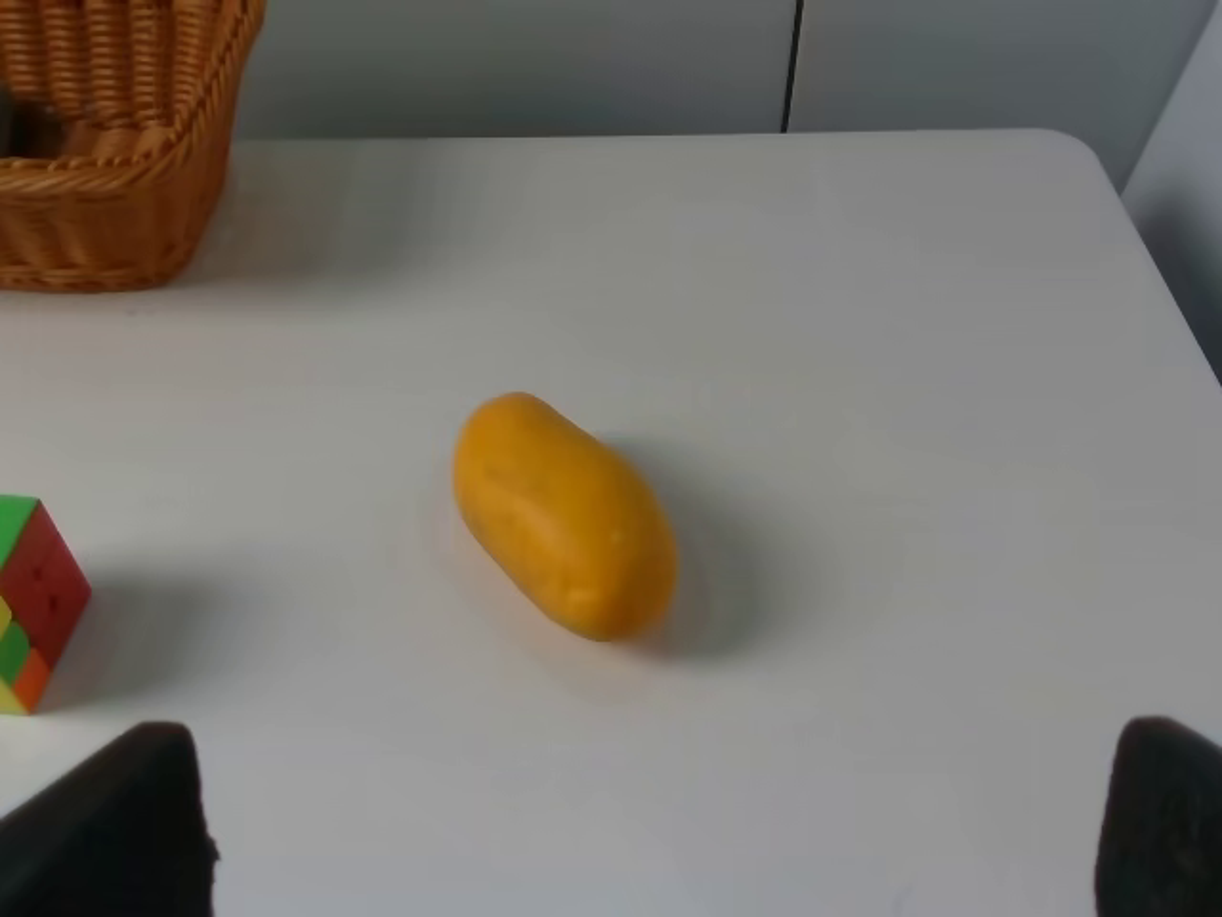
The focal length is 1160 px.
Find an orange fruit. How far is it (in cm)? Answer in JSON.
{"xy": [562, 512], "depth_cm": 41.1}
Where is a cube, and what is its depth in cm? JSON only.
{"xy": [37, 600], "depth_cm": 40.9}
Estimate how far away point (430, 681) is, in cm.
42.9
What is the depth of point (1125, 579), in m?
0.472
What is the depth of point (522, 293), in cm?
57.4
